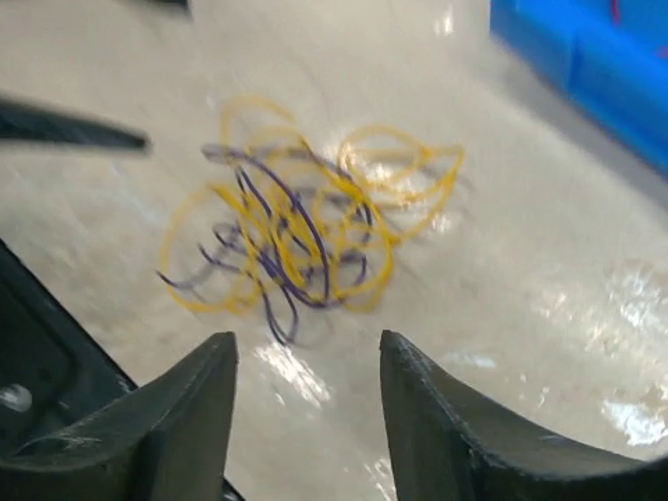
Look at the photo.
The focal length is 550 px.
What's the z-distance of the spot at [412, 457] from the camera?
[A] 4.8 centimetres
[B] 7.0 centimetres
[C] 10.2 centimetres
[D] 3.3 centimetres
[C] 10.2 centimetres
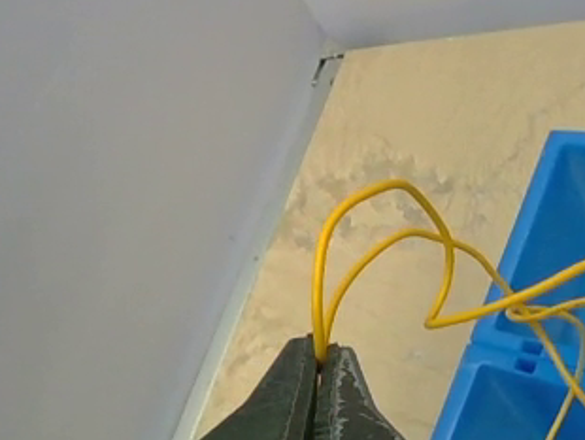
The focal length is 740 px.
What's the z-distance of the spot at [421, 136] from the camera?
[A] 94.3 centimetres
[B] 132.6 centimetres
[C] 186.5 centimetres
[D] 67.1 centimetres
[D] 67.1 centimetres
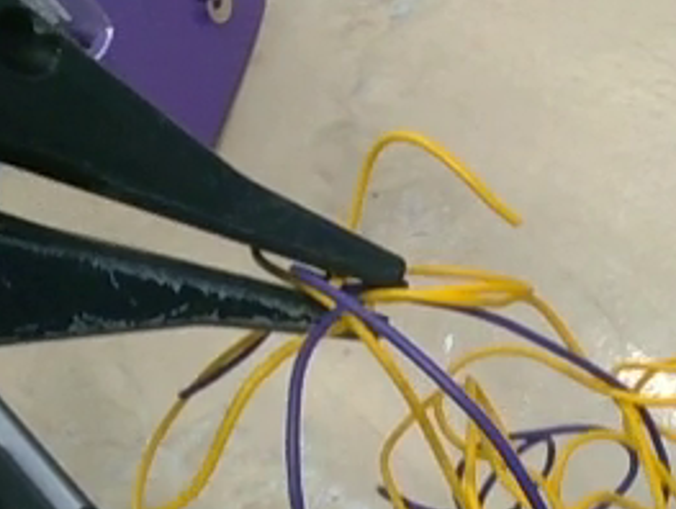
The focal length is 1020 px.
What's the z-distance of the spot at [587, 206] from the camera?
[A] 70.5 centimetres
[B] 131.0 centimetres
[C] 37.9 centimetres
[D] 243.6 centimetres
[C] 37.9 centimetres
